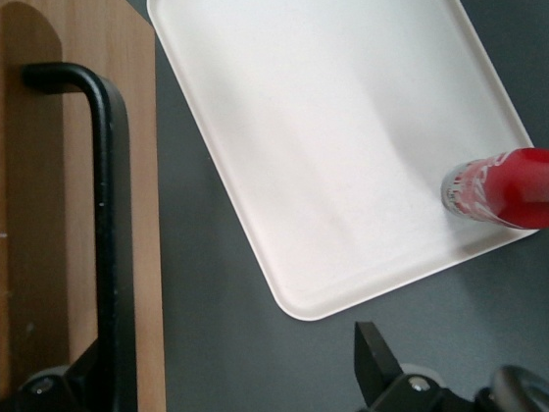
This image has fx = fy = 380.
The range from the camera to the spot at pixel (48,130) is 13.5 centimetres.
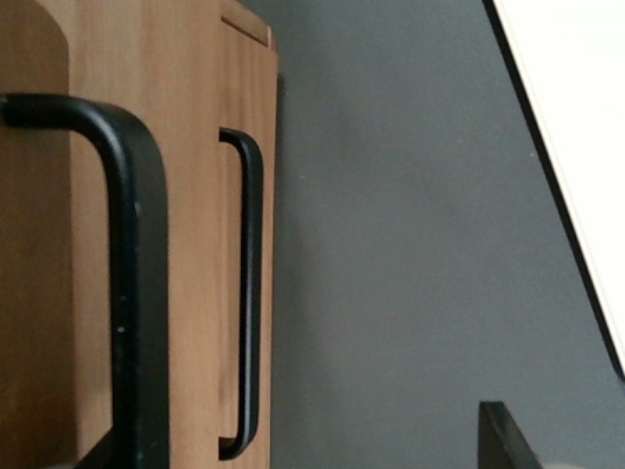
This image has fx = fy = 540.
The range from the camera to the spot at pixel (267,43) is 36.5 centimetres.
